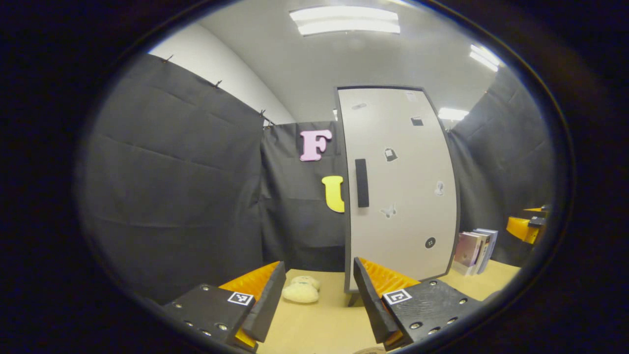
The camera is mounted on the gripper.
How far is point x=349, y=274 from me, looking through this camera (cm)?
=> around 42 centimeters
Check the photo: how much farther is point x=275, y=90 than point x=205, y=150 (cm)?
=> around 179 centimeters
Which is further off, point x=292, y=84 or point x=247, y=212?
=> point x=292, y=84
